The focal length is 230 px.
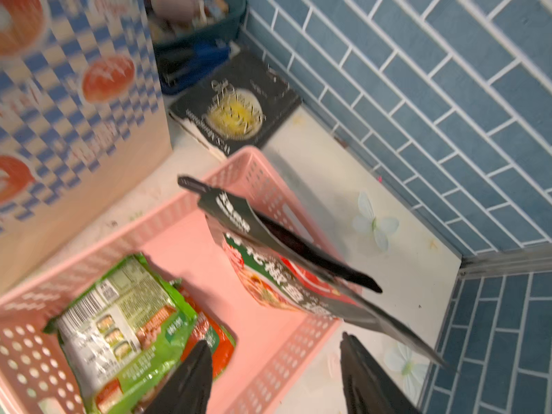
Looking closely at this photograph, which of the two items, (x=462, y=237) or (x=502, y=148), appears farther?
(x=462, y=237)

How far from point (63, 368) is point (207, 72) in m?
0.468

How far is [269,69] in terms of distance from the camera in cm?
50.4

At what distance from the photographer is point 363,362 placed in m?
0.074

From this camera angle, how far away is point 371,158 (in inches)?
20.27

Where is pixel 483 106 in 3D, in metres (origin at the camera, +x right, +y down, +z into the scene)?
(0.300, -0.136, 0.348)

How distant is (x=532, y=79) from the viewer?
303 millimetres

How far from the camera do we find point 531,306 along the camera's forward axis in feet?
1.366

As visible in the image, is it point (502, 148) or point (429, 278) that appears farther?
point (429, 278)

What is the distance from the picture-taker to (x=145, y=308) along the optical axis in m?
0.288

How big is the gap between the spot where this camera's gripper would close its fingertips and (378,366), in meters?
0.040

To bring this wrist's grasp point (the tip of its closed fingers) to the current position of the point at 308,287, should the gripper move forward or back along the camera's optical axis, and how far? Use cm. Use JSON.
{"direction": "forward", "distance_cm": 9.3}

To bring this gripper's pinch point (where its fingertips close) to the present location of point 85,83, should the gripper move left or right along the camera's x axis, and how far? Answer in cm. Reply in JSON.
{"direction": "left", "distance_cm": 15.4}

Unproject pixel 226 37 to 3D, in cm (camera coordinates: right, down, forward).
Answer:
(-9.9, -31.5, 47.0)

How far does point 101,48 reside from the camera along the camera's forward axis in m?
0.183

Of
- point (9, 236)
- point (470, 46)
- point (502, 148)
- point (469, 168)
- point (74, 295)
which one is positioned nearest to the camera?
point (9, 236)

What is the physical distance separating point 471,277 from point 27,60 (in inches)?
28.83

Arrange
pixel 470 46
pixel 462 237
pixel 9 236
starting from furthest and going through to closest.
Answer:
pixel 462 237 > pixel 470 46 > pixel 9 236

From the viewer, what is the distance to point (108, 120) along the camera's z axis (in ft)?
0.763

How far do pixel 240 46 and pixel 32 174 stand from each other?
50.1 centimetres

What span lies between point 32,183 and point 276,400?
0.318 m

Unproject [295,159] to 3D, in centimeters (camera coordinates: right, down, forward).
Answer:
(4.0, -8.9, 47.8)

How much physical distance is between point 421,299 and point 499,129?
1.000ft

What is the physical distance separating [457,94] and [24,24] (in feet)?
1.570

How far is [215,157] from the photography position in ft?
1.369

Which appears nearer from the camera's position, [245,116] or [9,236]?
[9,236]

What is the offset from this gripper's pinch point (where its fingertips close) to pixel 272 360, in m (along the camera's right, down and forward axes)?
(-0.004, 0.153, 0.236)
